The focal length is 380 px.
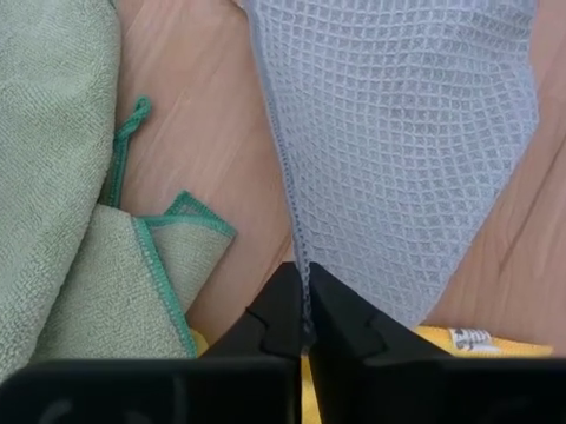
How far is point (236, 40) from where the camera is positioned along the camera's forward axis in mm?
223

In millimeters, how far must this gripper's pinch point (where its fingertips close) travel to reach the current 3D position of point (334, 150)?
91

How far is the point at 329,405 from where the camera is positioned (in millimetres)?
77

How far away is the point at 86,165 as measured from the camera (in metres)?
0.181

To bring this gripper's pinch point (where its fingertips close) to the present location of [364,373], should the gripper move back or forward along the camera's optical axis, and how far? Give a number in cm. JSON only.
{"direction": "back", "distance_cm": 5.3}

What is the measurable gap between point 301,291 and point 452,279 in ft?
0.525

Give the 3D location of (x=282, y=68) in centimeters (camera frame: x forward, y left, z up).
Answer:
(18.9, 0.1, 7.1)

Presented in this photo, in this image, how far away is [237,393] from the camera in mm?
35

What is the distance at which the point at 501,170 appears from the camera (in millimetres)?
196

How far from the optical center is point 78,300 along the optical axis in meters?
0.163

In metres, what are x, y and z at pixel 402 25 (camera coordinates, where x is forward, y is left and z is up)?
(0.194, -0.060, 0.094)

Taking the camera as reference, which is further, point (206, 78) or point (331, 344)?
point (206, 78)

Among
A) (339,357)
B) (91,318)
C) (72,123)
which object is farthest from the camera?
(72,123)

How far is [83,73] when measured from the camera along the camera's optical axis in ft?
0.627

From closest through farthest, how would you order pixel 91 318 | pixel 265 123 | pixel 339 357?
pixel 339 357
pixel 91 318
pixel 265 123

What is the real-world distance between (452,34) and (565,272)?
0.146 meters

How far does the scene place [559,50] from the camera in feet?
0.769

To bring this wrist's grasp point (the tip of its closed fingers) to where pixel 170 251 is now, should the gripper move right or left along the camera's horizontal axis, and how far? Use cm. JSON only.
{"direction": "left", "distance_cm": 6.1}

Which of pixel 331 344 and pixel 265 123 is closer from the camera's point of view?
pixel 331 344

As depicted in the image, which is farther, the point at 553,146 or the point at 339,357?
the point at 553,146

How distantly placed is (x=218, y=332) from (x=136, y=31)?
0.592 feet

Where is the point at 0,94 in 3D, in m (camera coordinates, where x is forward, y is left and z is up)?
(0.183, 0.142, 0.059)

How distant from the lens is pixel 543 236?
0.727 ft

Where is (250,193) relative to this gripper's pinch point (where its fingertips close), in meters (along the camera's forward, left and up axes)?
(0.105, 0.024, 0.030)

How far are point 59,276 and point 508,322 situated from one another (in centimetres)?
23.1

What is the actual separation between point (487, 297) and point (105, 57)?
0.805 feet
